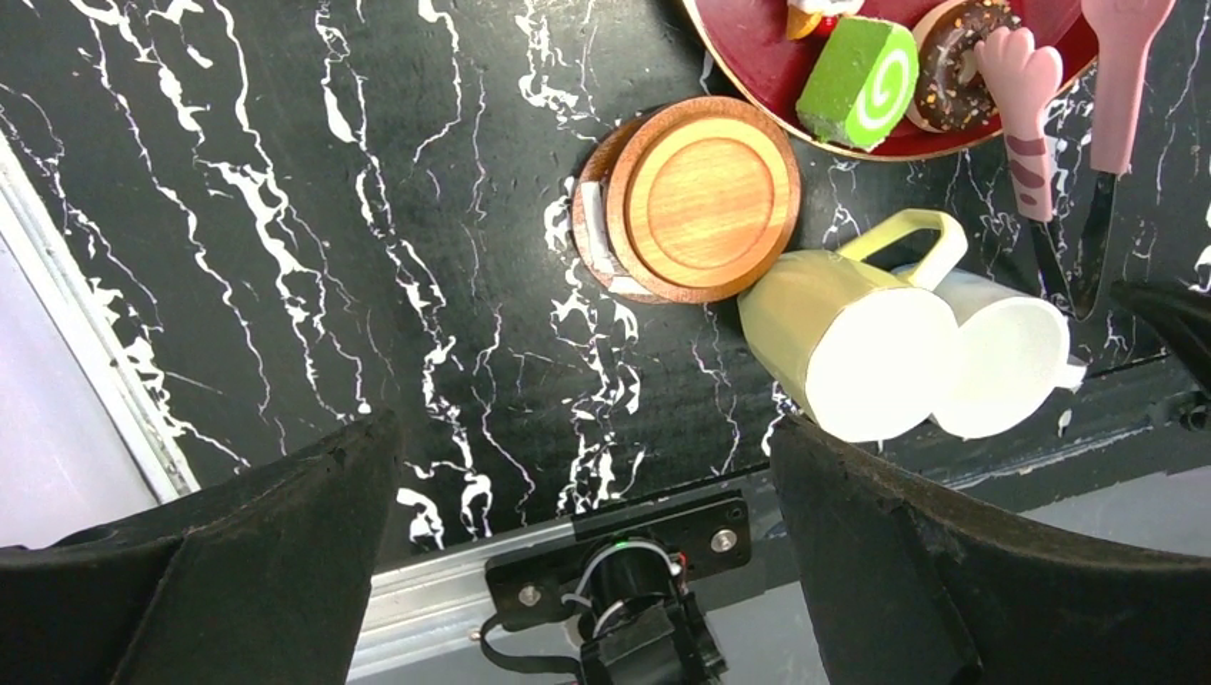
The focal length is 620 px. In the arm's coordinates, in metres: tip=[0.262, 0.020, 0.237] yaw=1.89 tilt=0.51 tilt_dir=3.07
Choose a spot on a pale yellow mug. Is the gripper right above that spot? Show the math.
Pale yellow mug: at (851, 331)
Going straight down, the gripper lands at: (508, 228)
Error right in the image ≈ 0.148 m
Error up in the image ≈ -0.031 m
Image right, in the arm's axes = (cos(yaw), sin(yaw)) = (cos(1.89), sin(1.89)) = (-0.314, 0.949)
Image up, in the arm's axes = (-sin(yaw), cos(yaw)) = (-0.949, -0.314)
Move = error right * image right + error up * image up = 0.148 * (-0.314, 0.949) + (-0.031) * (-0.949, -0.314) = (-0.017, 0.150) m
Goal = tip + move = (0.262, 0.020) + (-0.017, 0.150) = (0.245, 0.170) m
Length of the move = sqrt((-0.017)^2 + 0.150^2) = 0.151 m
Lined up (within 0.02 m)? 0.151 >= 0.02, so no
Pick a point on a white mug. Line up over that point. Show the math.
White mug: at (1016, 367)
Going straight down, the gripper lands at: (508, 228)
Error right in the image ≈ 0.274 m
Error up in the image ≈ -0.072 m
Image right, in the arm's axes = (cos(yaw), sin(yaw)) = (cos(1.89), sin(1.89)) = (-0.314, 0.949)
Image up, in the arm's axes = (-sin(yaw), cos(yaw)) = (-0.949, -0.314)
Move = error right * image right + error up * image up = 0.274 * (-0.314, 0.949) + (-0.072) * (-0.949, -0.314) = (-0.018, 0.283) m
Goal = tip + move = (0.262, 0.020) + (-0.018, 0.283) = (0.244, 0.303) m
Length of the move = sqrt((-0.018)^2 + 0.283^2) = 0.284 m
Lined up before the move (within 0.02 m)? 0.284 >= 0.02, so no
